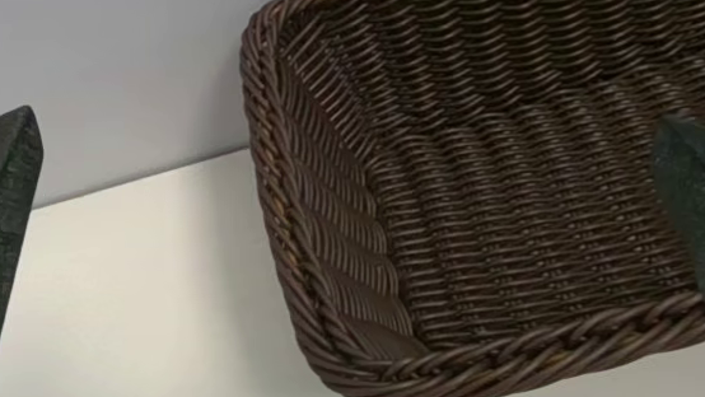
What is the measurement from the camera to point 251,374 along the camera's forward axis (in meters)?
0.392

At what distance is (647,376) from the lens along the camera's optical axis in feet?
1.168

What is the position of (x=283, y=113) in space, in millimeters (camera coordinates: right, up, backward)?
(-30, 36, -342)

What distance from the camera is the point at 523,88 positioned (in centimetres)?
42.3

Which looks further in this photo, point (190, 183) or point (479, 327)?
point (190, 183)

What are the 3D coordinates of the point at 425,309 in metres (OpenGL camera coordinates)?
(0.032, -0.050, -0.377)

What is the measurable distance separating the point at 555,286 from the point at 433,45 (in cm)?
12.5

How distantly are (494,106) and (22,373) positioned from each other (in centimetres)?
28.1

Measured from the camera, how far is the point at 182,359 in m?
0.403

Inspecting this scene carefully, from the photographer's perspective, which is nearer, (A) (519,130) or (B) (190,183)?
(A) (519,130)

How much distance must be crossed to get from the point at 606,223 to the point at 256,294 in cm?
17.0

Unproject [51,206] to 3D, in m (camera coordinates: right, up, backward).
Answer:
(-0.179, -0.005, -0.474)

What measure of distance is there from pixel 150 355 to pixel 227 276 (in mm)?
55

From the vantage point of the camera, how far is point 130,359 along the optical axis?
1.343 feet

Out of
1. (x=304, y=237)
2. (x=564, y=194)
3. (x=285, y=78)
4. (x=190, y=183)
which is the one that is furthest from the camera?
(x=190, y=183)

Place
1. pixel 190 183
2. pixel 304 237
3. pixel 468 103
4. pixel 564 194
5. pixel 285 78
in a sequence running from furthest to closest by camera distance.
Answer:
pixel 190 183
pixel 468 103
pixel 564 194
pixel 285 78
pixel 304 237

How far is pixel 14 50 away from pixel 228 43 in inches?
4.01

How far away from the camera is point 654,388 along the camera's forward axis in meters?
0.353

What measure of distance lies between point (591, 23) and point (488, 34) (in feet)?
0.166

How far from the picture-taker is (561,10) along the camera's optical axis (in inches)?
15.44

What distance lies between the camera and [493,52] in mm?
404

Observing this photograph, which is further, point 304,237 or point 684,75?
point 684,75

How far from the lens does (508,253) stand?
383 millimetres
